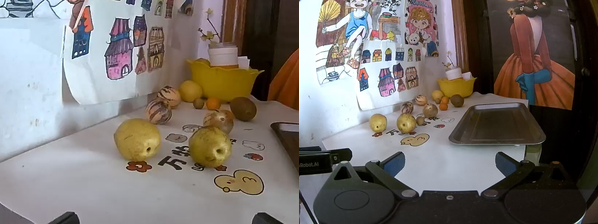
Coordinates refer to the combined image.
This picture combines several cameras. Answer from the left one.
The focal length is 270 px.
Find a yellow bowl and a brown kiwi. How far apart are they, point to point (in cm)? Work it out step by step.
Yellow bowl: at (223, 83), depth ≈ 66.2 cm
Brown kiwi: at (243, 108), depth ≈ 55.3 cm
Gap across the image ≈ 8.4 cm
Depth gap = 66.2 - 55.3 = 10.9 cm
Total distance = sqrt(gap across the image^2 + depth gap^2) = sqrt(8.4^2 + 10.9^2) = 13.8 cm
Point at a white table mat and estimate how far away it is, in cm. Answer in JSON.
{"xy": [149, 217], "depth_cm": 23.7}
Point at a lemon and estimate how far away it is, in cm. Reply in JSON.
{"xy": [189, 90], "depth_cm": 66.2}
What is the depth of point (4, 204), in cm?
21.9
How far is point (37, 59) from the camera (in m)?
0.305
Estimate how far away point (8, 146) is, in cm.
29.5
